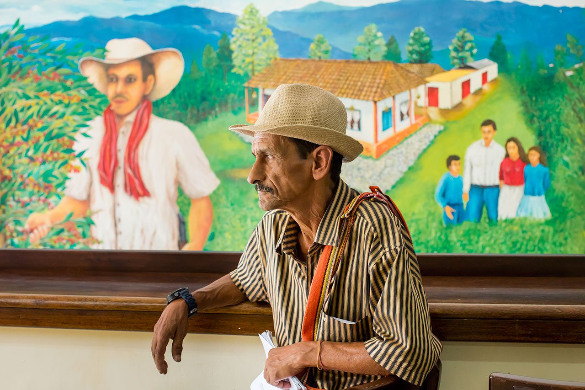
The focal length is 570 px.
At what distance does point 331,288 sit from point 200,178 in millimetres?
824

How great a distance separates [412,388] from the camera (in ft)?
4.46

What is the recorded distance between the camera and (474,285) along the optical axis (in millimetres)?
1852

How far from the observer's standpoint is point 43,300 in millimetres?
1851

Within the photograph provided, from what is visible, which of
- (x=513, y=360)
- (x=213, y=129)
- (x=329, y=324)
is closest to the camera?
(x=329, y=324)

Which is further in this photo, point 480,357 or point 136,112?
point 136,112

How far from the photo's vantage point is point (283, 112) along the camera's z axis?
4.70 feet

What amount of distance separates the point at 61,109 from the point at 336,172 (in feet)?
3.94

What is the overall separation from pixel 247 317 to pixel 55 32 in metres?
1.29

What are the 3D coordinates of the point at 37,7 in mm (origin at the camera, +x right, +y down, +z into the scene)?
(-960, -706, 2146)

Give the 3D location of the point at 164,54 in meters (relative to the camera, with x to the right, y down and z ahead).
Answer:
(-0.46, -0.51, 2.07)

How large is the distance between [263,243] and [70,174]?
2.96ft

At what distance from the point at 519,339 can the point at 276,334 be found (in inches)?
28.2

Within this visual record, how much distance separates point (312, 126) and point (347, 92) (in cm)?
63

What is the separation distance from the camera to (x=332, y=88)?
199 cm

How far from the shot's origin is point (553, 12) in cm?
186

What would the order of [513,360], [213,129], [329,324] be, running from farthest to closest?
[213,129]
[513,360]
[329,324]

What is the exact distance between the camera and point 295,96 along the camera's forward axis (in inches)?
57.2

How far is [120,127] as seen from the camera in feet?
6.90

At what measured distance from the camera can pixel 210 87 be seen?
2061 mm

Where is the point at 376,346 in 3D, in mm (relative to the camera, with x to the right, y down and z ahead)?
(199, 358, 1352)

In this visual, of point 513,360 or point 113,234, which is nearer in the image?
point 513,360
